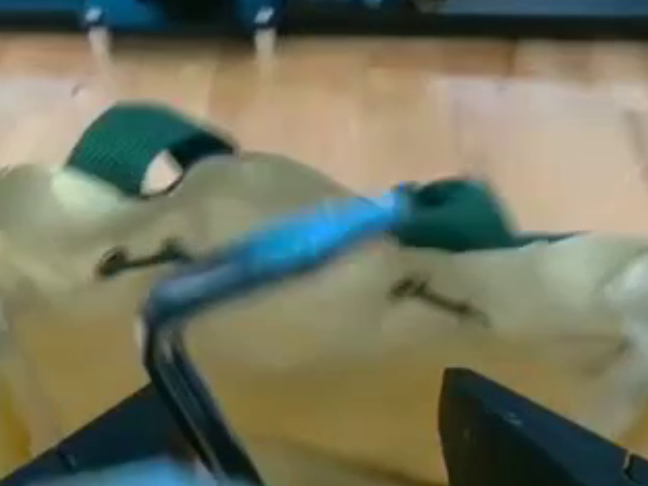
**Estimate how far from the lens pixel x=358, y=156 is.**
36.9 centimetres

**Which is more close to camera, pixel x=586, y=13 or pixel x=329, y=140?**
Pixel x=329, y=140

**distance pixel x=464, y=28 and pixel x=329, y=140**
13.0 centimetres

**Depth estimate for pixel x=424, y=111, please.**
39.5 centimetres

**Looking at this photo, what's the depth of pixel x=476, y=111?**
39.6 centimetres

